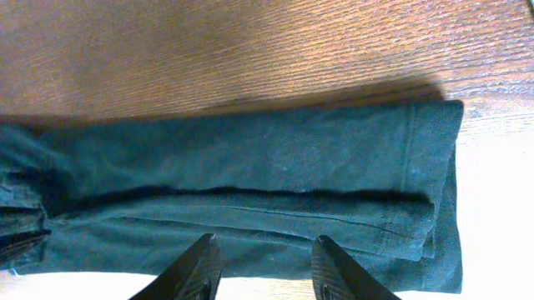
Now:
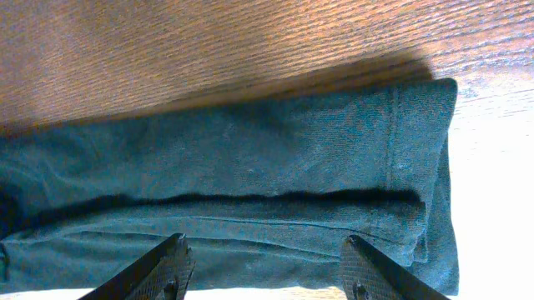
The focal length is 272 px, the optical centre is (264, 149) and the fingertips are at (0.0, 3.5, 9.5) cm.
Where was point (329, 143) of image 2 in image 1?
[355, 148]
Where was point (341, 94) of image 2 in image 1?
[367, 107]
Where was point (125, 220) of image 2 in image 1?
[165, 207]
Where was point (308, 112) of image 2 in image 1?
[338, 120]
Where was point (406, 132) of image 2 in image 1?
[420, 141]
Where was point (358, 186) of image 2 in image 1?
[376, 186]
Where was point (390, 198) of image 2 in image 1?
[403, 198]
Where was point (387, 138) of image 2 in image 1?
[404, 146]
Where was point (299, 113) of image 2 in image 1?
[331, 121]
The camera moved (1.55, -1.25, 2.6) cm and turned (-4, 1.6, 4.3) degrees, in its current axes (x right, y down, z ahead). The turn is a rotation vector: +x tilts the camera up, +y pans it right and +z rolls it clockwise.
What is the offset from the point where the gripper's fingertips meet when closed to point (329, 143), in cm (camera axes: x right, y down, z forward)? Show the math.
Match in image 1: (355, 148)
Lens distortion: small
Without the rotation = (355, 148) rotated by (4, -1.6, -4.3) degrees = (346, 123)
Parallax in y = 123 - 143 = -20 px
Pixels from centre = 123 - 149 = -26 px
Depth = (focal length * move down - pixels from centre * move ahead) / parallax = (272 * (-1.25) - (-26) * 2.6) / (-20) = (-340 - (-67.6)) / (-20) = -272.4 / (-20) = 13.6 cm
Right of the camera = (x - centre x) * depth / focal length = (329 - 264) * 13.6 / 272 = 3.2 cm
Down from the camera = (y - centre y) * depth / focal length = (143 - 149) * 13.6 / 272 = -0.3 cm
From the fingertips = (right, down, depth) - fingertips = (3.2, -0.3, 13.6) - (0.0, 3.5, 9.5) = (3.2, -3.8, 4.1) cm
Is that point where the fingertips would close? no
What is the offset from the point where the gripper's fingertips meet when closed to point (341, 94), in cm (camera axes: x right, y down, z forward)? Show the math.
Match in image 1: (367, 107)
Lens distortion: small
Without the rotation = (367, 107) rotated by (4, -1.6, -4.3) degrees = (356, 80)
Parallax in x = 356 - 341 = 15 px
Pixels from centre = 356 - 264 = 92 px
Depth = (focal length * move right - pixels from centre * move ahead) / parallax = (272 * 1.55 - 92 * 2.6) / 15 = (421.6 - 239.2) / 15 = 182.4 / 15 = 12.2 cm
Right of the camera = (x - centre x) * depth / focal length = (341 - 264) * 12.2 / 272 = 3.5 cm
Down from the camera = (y - centre y) * depth / focal length = (94 - 149) * 12.2 / 272 = -2.5 cm
From the fingertips = (right, down, depth) - fingertips = (3.5, -2.5, 12.2) - (0.0, 3.5, 9.5) = (3.5, -6.0, 2.7) cm
Is that point where the fingertips would close? no
